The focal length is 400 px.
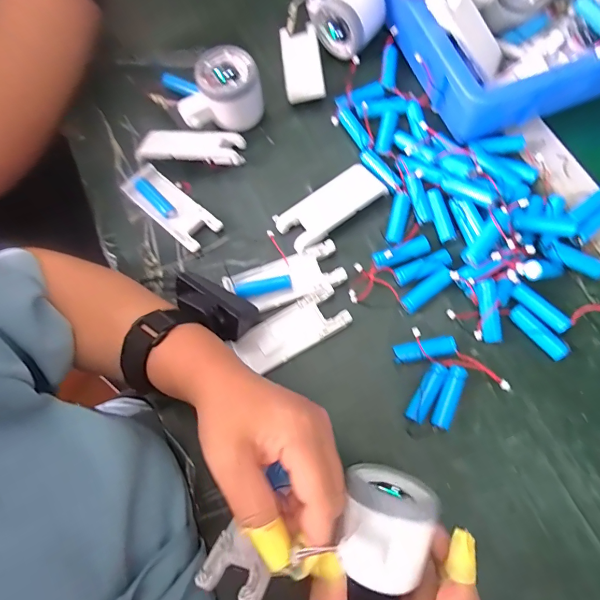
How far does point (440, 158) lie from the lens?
36.4 cm

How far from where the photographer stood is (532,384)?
0.321m

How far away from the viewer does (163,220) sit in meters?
0.393

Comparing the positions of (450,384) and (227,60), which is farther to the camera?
(227,60)

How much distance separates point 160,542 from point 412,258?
290mm

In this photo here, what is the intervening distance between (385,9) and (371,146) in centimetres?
15.6

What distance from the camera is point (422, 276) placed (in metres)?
0.348

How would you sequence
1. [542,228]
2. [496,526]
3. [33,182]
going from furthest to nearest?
[33,182] > [542,228] > [496,526]

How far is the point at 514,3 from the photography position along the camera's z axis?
1.250ft

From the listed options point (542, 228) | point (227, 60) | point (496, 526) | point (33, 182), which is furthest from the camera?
point (33, 182)

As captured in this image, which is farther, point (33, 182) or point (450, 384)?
point (33, 182)

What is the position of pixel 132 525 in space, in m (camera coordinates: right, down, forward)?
(-0.106, 0.142, 0.249)

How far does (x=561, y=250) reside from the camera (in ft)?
1.093

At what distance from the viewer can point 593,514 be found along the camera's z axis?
0.288 metres

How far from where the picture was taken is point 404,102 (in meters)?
0.403

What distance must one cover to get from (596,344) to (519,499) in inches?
5.59

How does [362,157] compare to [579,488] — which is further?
[362,157]

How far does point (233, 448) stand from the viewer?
0.221m

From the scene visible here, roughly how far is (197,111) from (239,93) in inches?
1.80

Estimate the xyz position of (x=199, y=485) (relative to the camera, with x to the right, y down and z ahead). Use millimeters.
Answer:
(-80, 149, 318)

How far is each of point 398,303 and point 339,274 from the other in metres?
0.058

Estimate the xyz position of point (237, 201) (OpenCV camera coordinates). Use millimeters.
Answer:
(-63, -100, 403)

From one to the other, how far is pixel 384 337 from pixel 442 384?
0.061 meters
